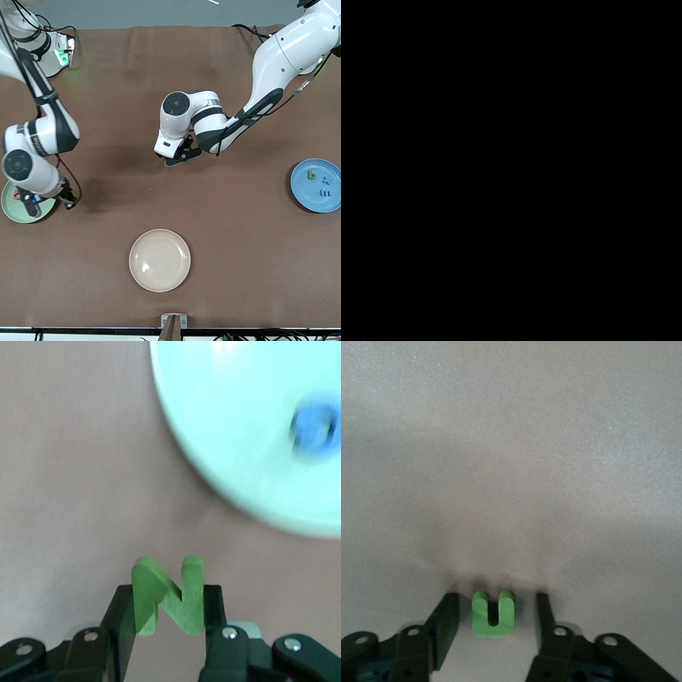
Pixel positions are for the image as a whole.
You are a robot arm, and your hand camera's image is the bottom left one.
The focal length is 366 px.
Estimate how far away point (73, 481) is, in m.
0.203
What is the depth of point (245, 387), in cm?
19.7
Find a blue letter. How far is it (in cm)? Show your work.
Position in the image: (320, 428)
Opposite edges: (320, 394), (320, 458)
Apparent size = 458 − 394 = 64 px
True size ≈ 3.5 cm
Depth = focal length × true size / apparent size = 366 × 3.5 / 64 = 20.0 cm
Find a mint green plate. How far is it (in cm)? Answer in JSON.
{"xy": [218, 385], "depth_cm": 19.5}
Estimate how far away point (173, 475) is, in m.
0.206
